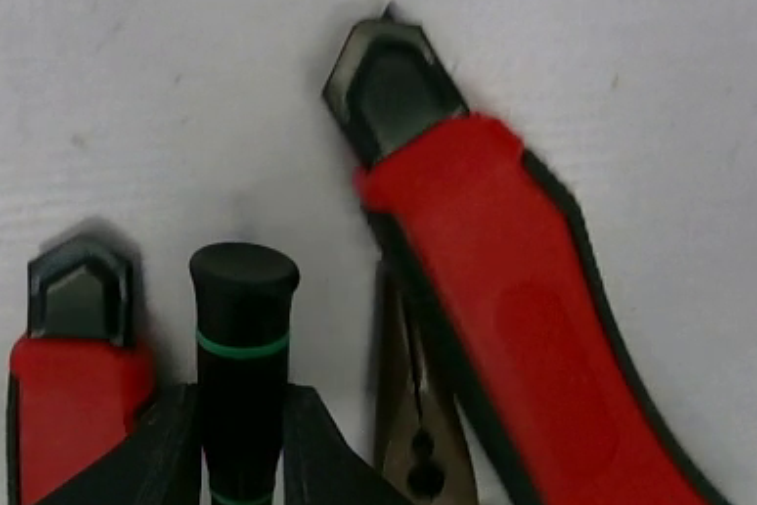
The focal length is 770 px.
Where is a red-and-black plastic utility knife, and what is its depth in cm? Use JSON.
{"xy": [482, 233], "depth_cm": 12.3}
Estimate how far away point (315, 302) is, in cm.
14.8
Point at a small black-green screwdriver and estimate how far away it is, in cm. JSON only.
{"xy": [247, 282], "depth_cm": 12.2}
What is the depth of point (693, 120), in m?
0.131
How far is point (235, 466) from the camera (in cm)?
14.0
